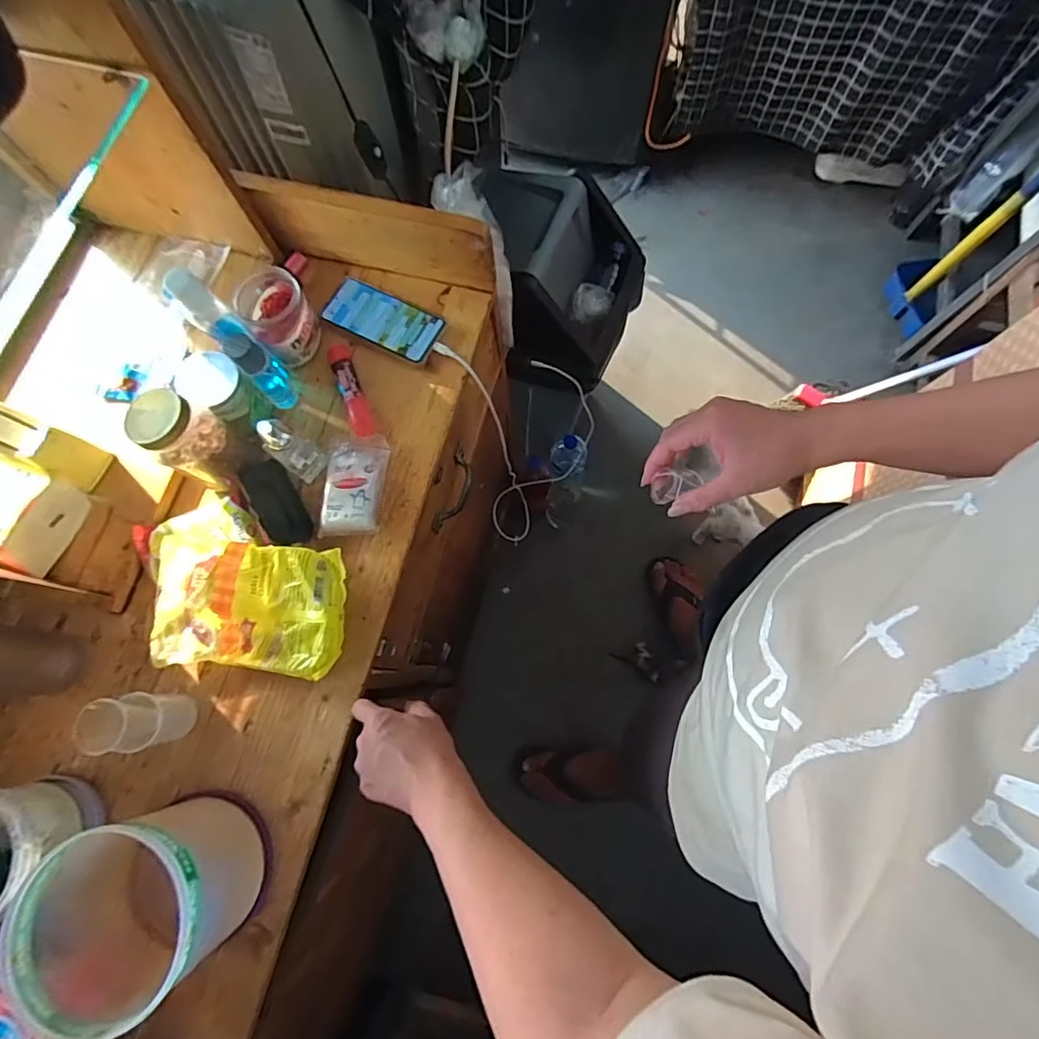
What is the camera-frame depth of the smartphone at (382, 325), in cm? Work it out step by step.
Edge pixels: (332, 297), (434, 344)
Real span across the view ≈ 14.6 cm
Span in pixels = √((434 - 332)² + (344 - 297)²) = 112 px
Focal length ≈ 540 px
Distance = focal length · real span / span in pixels = 540 · 14.6 / 112 = 70.4 cm
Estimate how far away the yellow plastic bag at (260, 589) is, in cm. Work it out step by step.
Edge pixels: (156, 589), (347, 589)
Real span across the view ≈ 20.9 cm
Span in pixels = 347 - 156 = 191 px
Distance = focal length · real span / span in pixels = 540 · 20.9 / 191 = 59.1 cm
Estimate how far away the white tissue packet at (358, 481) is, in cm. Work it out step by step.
Edge pixels: (362, 439), (344, 536)
Real span across the view ≈ 11.5 cm
Span in pixels = √((362 - 344)² + (536 - 439)²) = 99 px
Distance = focal length · real span / span in pixels = 540 · 11.5 / 99 = 62.7 cm
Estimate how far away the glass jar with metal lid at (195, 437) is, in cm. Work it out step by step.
Edge pixels: (142, 392), (261, 461)
Real span across the view ≈ 15.1 cm
Span in pixels = √((261 - 142)² + (461 - 392)²) = 138 px
Distance = focal length · real span / span in pixels = 540 · 15.1 / 138 = 59.1 cm
